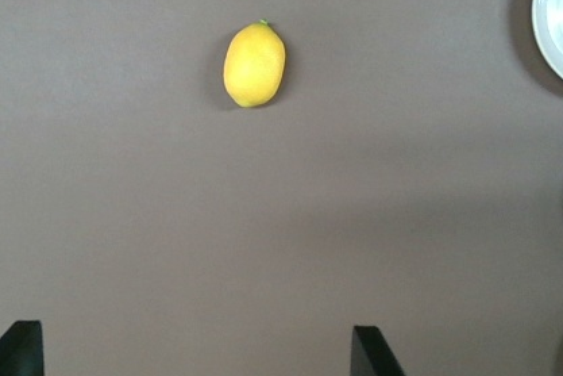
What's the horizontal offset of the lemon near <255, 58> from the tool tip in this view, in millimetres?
Right: 34 mm
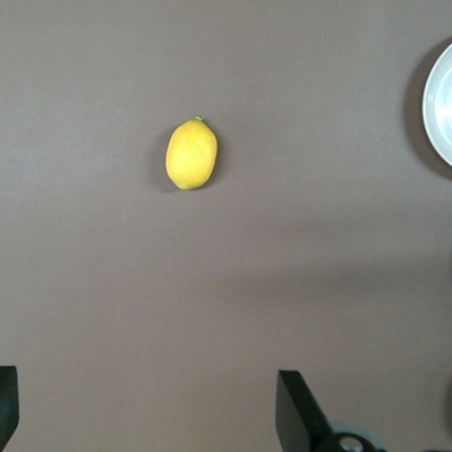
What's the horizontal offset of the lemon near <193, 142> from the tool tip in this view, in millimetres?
Right: 30 mm
